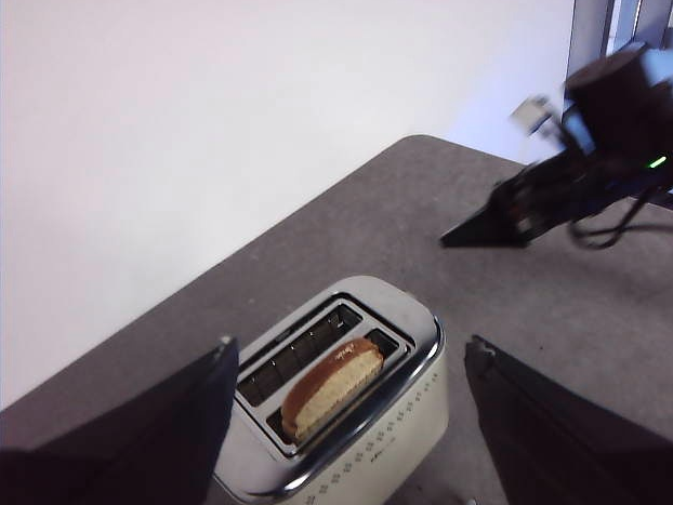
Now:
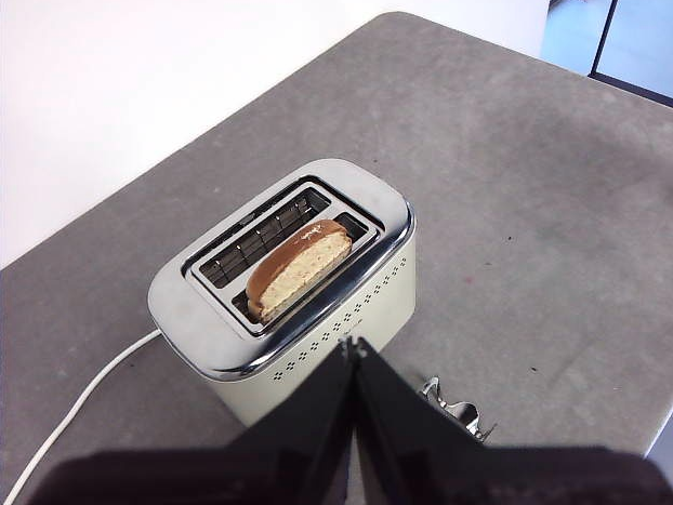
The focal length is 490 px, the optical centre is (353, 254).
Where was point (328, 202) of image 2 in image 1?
[359, 318]
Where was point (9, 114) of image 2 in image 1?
[69, 237]
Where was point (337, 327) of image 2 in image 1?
[370, 446]
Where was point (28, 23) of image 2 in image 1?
[93, 160]
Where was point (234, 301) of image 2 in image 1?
[268, 420]
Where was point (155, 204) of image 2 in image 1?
[193, 316]
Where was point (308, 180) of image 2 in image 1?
[340, 296]
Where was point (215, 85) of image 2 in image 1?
[254, 205]
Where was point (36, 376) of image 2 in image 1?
hidden
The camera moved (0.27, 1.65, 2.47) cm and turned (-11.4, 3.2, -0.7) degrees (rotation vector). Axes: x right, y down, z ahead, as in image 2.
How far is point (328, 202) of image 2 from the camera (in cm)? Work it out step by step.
Same point in image 1: (359, 318)
Lens distortion: small
Without the rotation = (359, 318) rotated by (11.4, -3.2, 0.7) degrees = (331, 220)
Disparity in y = 220 − 202 = 18 px
Pixels from centre = 220 − 254 = -34 px
Depth = (focal length × move down − pixels from centre × move ahead) / disparity = (490 × 1.65 − (-34) × 2.47) / 18 = (808.5 − (-83.98)) / 18 = 892.48 / 18 = 49.6 cm
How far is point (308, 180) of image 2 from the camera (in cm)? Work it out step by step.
Same point in image 1: (340, 296)
Lens distortion: small
Without the rotation = (340, 296) rotated by (11.4, -3.2, 0.7) degrees = (312, 198)
Disparity in y = 198 − 180 = 18 px
Pixels from centre = 198 − 254 = -56 px
Depth = (focal length × move down − pixels from centre × move ahead) / disparity = (490 × 1.65 − (-56) × 2.47) / 18 = (808.5 − (-138.32)) / 18 = 946.82 / 18 = 52.6 cm
